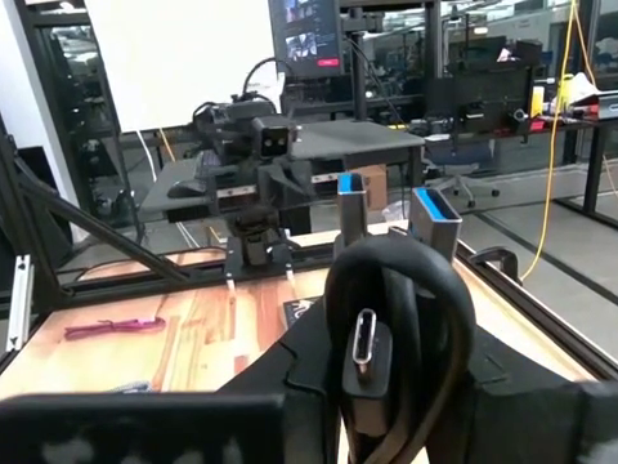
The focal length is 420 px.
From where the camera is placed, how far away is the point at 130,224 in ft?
11.814

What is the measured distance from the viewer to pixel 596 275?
2.150m

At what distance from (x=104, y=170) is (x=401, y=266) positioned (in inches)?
154.60

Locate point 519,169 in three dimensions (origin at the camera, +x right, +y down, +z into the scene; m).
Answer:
(1.899, -0.563, 3.645)

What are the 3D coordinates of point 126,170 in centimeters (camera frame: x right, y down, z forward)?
(-141.5, -47.9, 335.4)

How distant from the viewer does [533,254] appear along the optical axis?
244.1 centimetres

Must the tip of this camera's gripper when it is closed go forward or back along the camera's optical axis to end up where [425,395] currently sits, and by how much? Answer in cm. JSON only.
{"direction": "back", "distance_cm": 3.3}

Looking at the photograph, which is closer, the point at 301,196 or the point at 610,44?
the point at 301,196

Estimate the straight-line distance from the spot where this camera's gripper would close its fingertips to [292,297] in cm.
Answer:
59.1

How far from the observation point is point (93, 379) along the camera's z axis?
21.65 inches

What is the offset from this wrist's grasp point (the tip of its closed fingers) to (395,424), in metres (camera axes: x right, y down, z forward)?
(-0.001, 0.018, -0.031)

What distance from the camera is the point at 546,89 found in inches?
99.94

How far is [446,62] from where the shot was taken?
3514mm

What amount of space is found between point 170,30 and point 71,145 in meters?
1.358

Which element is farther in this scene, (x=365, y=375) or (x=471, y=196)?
(x=471, y=196)

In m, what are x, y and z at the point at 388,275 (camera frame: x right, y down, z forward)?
(0.015, 0.008, 0.076)

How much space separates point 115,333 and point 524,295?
61.2 cm

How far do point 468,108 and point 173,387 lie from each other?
2.124 metres

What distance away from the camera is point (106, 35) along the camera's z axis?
2755 mm

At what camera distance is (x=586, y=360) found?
465 millimetres

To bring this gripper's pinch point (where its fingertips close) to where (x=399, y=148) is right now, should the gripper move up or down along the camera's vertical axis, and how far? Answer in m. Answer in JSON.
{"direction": "up", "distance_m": 0.244}

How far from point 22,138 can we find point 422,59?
10.457 feet

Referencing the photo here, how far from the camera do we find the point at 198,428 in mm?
36

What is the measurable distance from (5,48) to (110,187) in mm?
1166

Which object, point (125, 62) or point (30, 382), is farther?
point (125, 62)

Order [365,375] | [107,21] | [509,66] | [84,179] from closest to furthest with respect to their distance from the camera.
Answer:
[365,375] < [509,66] < [107,21] < [84,179]

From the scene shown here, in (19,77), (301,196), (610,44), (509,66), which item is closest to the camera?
(301,196)
